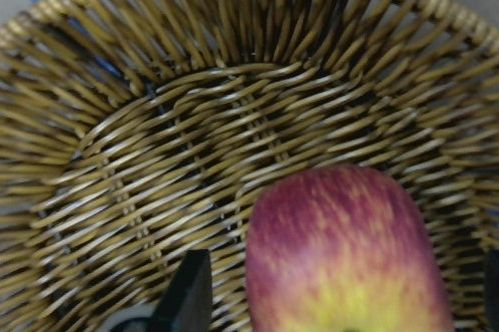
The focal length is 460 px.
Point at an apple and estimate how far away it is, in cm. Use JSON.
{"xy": [344, 277], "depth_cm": 11.0}
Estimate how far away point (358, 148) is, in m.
0.167
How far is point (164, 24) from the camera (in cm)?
14.3
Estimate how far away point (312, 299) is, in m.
0.111
